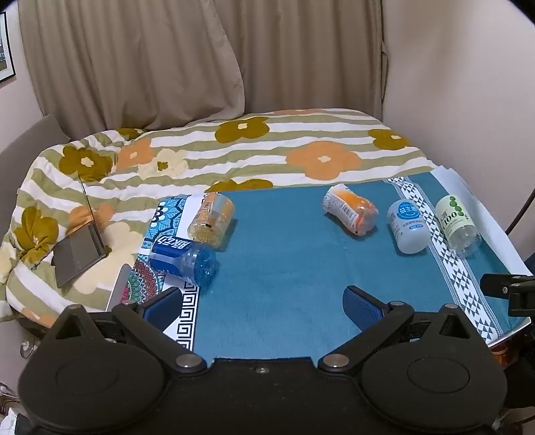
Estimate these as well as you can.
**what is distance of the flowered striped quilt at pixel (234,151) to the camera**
roughly 40.4 inches

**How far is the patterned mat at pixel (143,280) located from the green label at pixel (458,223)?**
roughly 21.4 inches

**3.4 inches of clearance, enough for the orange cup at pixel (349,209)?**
yes

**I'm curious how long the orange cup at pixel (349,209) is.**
roughly 3.9 inches

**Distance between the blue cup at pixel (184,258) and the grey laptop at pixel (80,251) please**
roughly 24.9 inches

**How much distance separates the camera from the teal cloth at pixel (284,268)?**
roughly 14.9 inches

